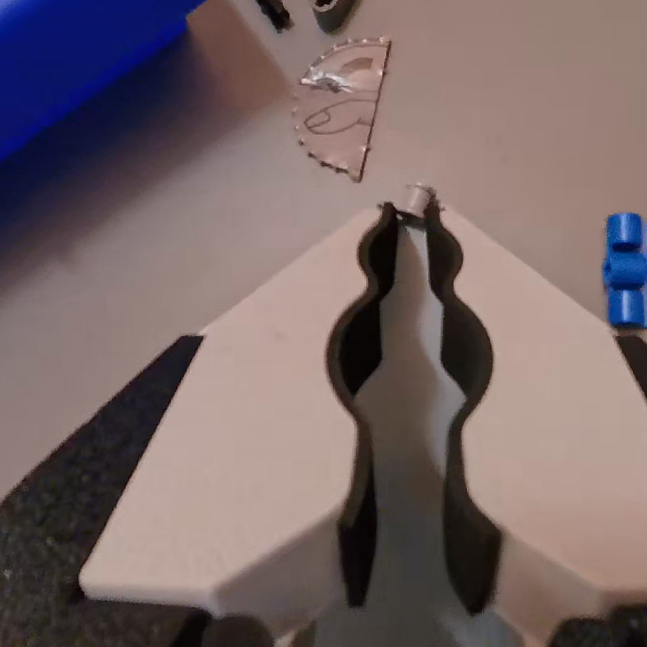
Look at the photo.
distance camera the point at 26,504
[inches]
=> Around 3.1 inches
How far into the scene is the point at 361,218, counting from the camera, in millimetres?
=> Around 126 millimetres
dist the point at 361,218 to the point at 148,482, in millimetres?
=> Around 66 millimetres
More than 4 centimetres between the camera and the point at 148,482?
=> Yes
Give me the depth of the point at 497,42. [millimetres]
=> Around 154 millimetres
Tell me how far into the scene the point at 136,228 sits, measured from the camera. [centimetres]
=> Around 16.9 centimetres
